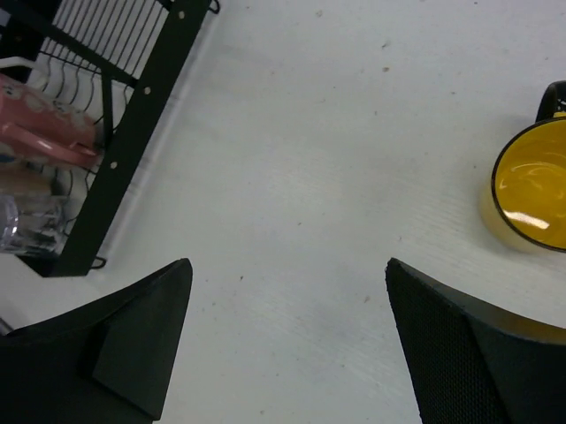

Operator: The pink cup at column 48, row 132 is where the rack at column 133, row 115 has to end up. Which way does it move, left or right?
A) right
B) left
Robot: B
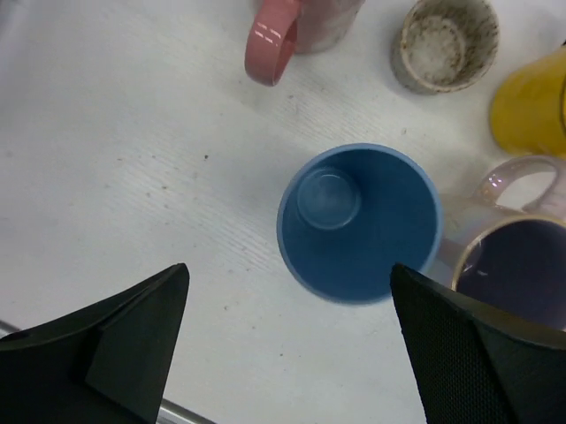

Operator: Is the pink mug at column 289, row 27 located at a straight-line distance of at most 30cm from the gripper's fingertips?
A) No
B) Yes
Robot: B
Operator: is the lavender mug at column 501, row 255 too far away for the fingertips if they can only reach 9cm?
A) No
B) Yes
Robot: B
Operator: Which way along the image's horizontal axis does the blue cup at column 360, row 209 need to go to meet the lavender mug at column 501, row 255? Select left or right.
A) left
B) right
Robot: B
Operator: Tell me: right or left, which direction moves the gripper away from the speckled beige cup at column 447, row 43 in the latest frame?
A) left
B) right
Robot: A
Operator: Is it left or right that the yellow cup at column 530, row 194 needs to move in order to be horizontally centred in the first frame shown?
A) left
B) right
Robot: A
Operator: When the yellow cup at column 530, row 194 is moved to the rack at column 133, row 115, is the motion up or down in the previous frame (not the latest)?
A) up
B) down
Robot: A
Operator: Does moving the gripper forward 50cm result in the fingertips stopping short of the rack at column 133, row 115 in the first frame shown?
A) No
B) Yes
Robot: A
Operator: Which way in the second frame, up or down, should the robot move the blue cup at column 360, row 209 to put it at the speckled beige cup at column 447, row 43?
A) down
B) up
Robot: B
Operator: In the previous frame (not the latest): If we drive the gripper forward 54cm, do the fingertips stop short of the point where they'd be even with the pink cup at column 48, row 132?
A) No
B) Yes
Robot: A
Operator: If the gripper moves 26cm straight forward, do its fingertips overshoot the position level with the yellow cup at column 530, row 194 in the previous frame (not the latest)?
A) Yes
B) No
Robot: A
